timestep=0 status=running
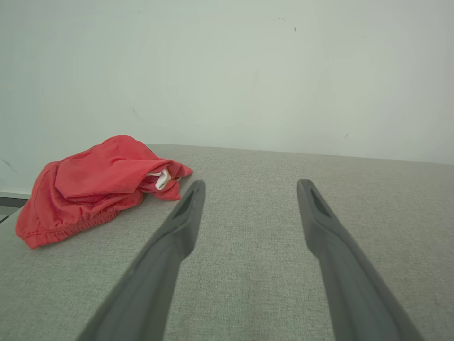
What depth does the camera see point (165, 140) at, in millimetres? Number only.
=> 681
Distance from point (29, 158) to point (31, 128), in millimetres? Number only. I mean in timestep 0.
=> 107
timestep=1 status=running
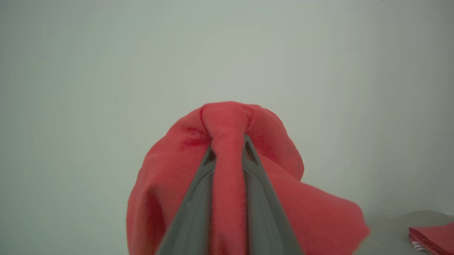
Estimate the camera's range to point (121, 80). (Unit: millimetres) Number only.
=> 367
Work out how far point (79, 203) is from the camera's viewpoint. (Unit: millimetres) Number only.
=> 377
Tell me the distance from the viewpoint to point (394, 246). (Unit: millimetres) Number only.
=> 390
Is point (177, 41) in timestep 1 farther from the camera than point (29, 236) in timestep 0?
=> Yes.
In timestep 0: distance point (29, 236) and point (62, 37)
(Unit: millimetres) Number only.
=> 567
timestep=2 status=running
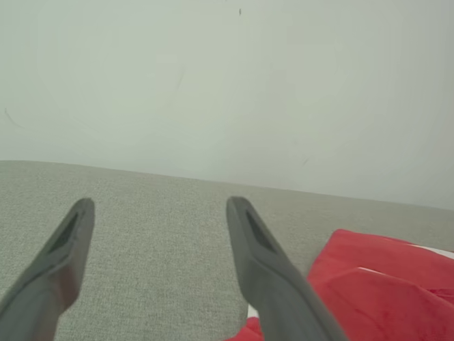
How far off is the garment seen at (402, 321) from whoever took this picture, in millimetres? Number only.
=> 217
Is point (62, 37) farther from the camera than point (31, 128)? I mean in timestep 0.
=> No.
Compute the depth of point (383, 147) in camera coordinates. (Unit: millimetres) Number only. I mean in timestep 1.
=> 575
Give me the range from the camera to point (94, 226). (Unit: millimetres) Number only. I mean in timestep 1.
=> 391
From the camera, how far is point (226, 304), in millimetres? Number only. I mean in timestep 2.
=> 264
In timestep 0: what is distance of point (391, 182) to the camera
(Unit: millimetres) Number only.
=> 360
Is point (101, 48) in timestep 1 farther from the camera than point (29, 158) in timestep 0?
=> No.
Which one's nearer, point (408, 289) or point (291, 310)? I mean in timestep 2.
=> point (291, 310)
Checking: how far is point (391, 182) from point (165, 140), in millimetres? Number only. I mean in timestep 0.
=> 564
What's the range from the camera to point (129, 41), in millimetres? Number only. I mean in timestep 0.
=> 583
